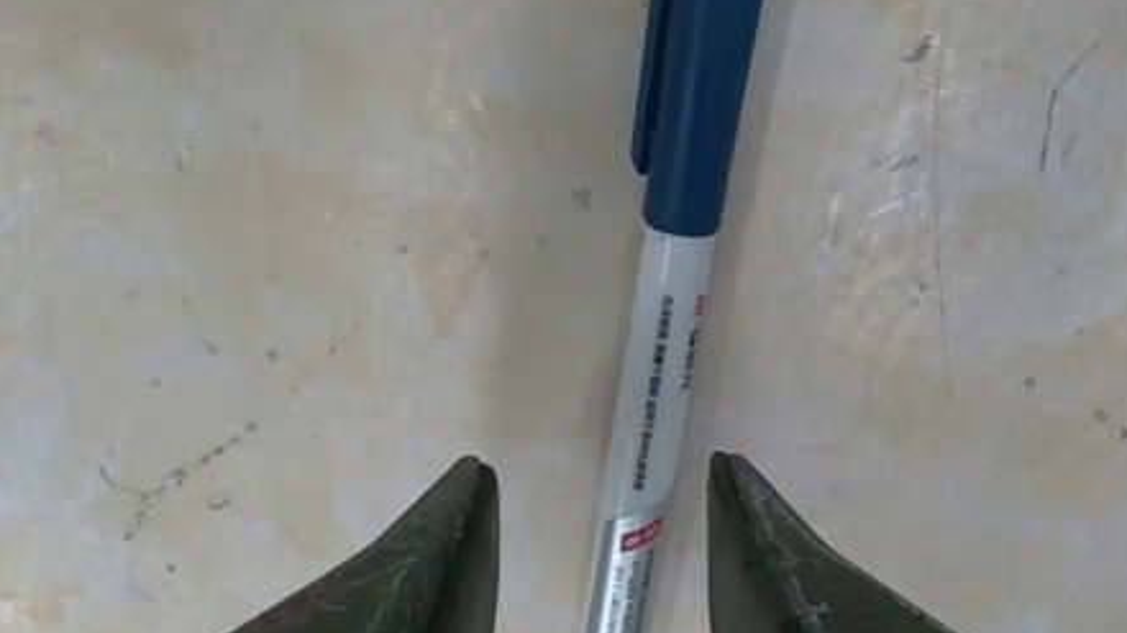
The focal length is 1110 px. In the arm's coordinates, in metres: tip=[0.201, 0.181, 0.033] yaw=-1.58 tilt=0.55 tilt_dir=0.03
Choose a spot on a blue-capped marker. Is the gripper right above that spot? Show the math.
Blue-capped marker: at (654, 344)
Where the gripper would land: (609, 416)
Offset right in the image: about 0.007 m
Offset up in the image: about 0.013 m
Image right, in the arm's axes = (cos(yaw), sin(yaw)) = (cos(-1.58), sin(-1.58)) = (-0.009, -1.000)
Image up, in the arm's axes = (-sin(yaw), cos(yaw)) = (1.000, -0.009)
Move = offset right * image right + offset up * image up = 0.007 * (-0.009, -1.000) + 0.013 * (1.000, -0.009) = (0.013, -0.007) m
New position = tip + move = (0.201, 0.181) + (0.013, -0.007) = (0.214, 0.174) m
Length of the move = sqrt(0.013^2 + (-0.007)^2) = 0.015 m
Lined up (within 0.02 m)? 0.015 < 0.02, so yes
